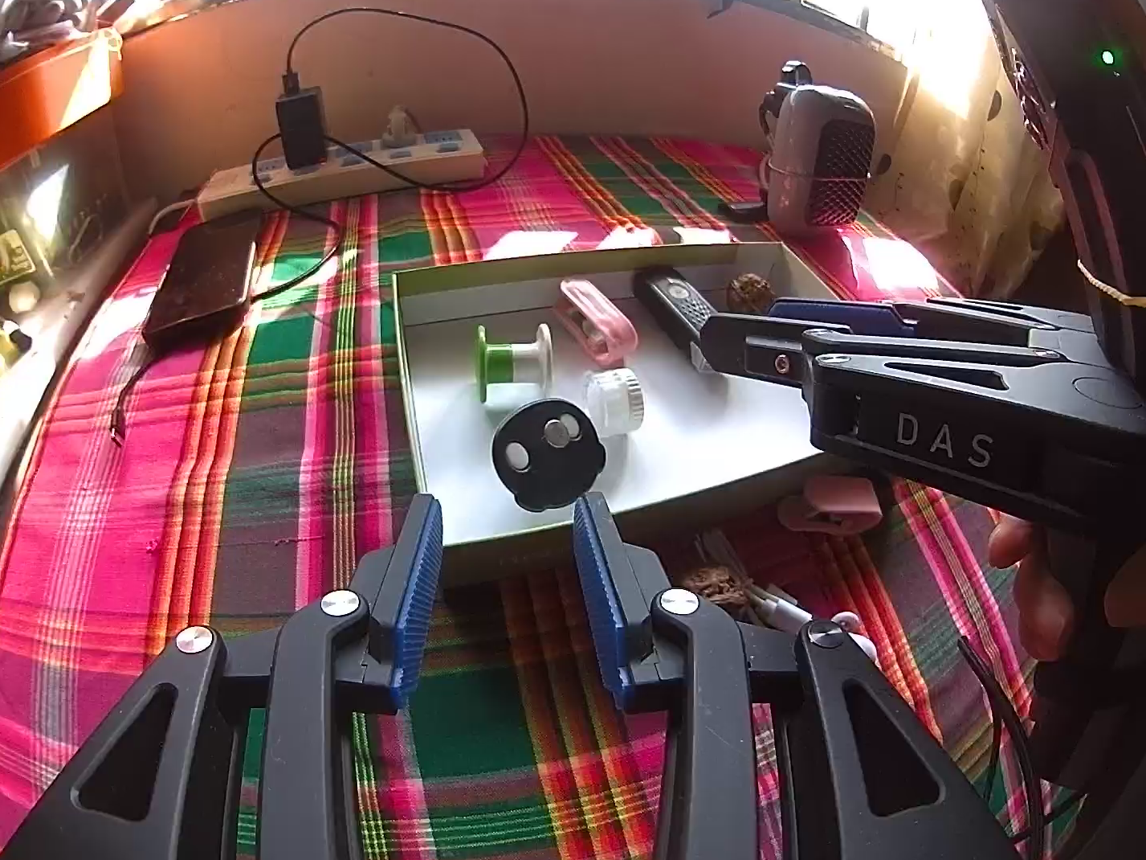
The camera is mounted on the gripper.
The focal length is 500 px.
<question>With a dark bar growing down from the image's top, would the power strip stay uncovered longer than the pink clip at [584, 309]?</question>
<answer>No</answer>
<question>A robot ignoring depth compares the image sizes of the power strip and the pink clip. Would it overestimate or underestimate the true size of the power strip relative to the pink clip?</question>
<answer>Underestimate</answer>
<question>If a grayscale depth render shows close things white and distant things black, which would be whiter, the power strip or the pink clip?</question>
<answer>The pink clip</answer>
